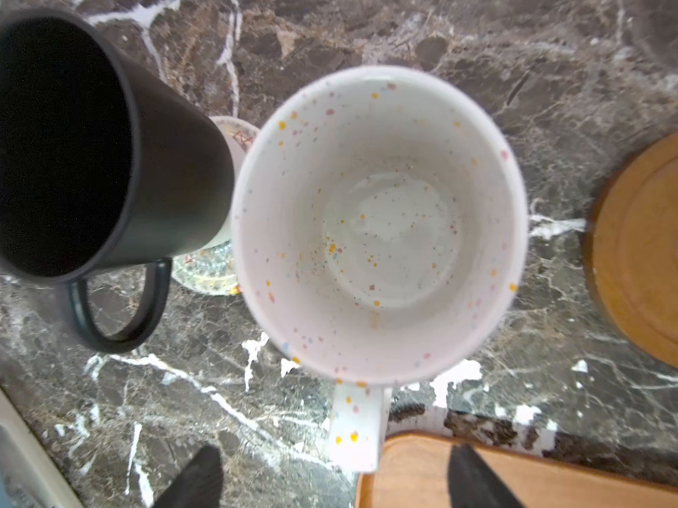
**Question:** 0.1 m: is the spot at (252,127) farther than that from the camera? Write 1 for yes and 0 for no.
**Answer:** 1

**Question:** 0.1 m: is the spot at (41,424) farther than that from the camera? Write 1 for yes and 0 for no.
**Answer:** 1

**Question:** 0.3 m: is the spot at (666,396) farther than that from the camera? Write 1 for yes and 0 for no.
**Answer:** 0

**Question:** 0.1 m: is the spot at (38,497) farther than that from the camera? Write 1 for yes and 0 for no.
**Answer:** 1

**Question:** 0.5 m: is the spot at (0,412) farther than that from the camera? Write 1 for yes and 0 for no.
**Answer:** 0

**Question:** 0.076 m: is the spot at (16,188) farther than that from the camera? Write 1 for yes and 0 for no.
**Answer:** 1

